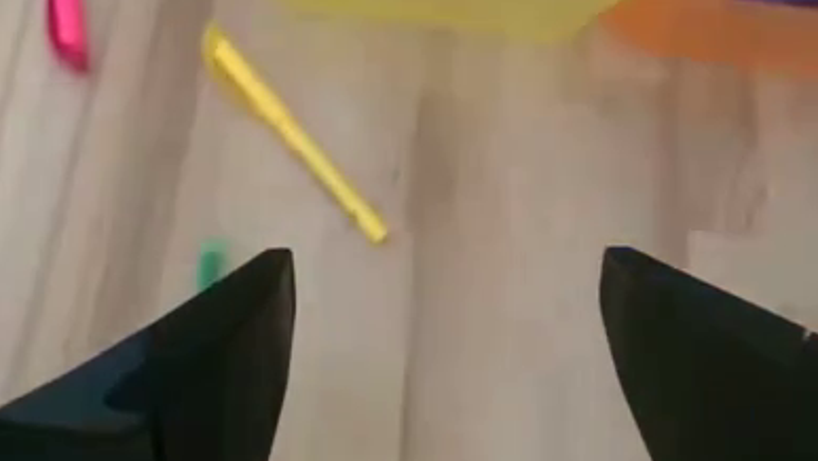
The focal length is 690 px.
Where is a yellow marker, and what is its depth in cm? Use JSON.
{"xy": [225, 60], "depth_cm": 33.6}
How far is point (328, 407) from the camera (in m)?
0.299
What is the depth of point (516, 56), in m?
0.367
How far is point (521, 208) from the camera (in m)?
0.339
